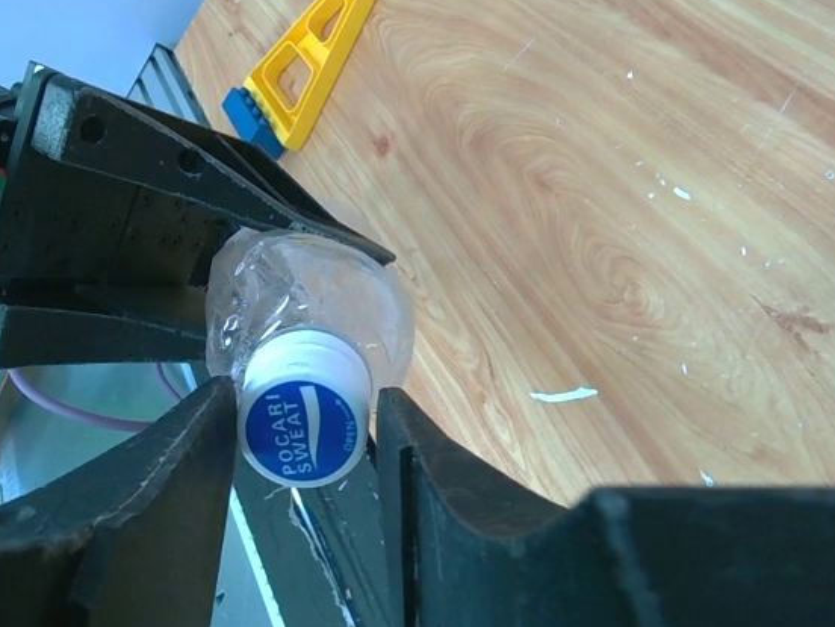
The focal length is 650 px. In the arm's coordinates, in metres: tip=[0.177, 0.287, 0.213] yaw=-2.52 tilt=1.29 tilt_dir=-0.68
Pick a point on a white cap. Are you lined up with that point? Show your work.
White cap: at (307, 385)
Spot straight below the gripper: (629, 450)
Offset right in the picture ~ 0.009 m (measured parallel to the ground, though from here the point appears left of the landing spot)
Offset up in the picture ~ 0.000 m
Picture right, in the arm's axes = (cos(yaw), sin(yaw)) = (cos(-2.52), sin(-2.52)) = (-0.813, -0.582)
Picture up, in the arm's axes = (-sin(yaw), cos(yaw)) = (0.582, -0.813)
Move = offset right * picture right + offset up * picture up = 0.009 * (-0.813, -0.582) + 0.000 * (0.582, -0.813) = (-0.007, -0.005) m
Goal = tip + move = (0.177, 0.287) + (-0.007, -0.005) = (0.170, 0.282) m
Distance to move = sqrt((-0.007)**2 + (-0.005)**2) = 0.009 m
Lined up (within 0.02 m)? 0.009 < 0.02, so yes
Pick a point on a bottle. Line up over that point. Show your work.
Bottle: at (307, 306)
Spot straight below the gripper: (629, 450)
Offset right in the picture ~ -0.014 m
Offset up in the picture ~ 0.027 m
Picture right, in the arm's axes = (cos(yaw), sin(yaw)) = (cos(-2.52), sin(-2.52)) = (-0.813, -0.582)
Picture up, in the arm's axes = (-sin(yaw), cos(yaw)) = (0.582, -0.813)
Move = offset right * picture right + offset up * picture up = -0.014 * (-0.813, -0.582) + 0.027 * (0.582, -0.813) = (0.027, -0.014) m
Goal = tip + move = (0.177, 0.287) + (0.027, -0.014) = (0.204, 0.273) m
Distance to move = sqrt(0.027**2 + (-0.014)**2) = 0.030 m
Lined up to begin with (within 0.02 m)? 0.030 >= 0.02, so no
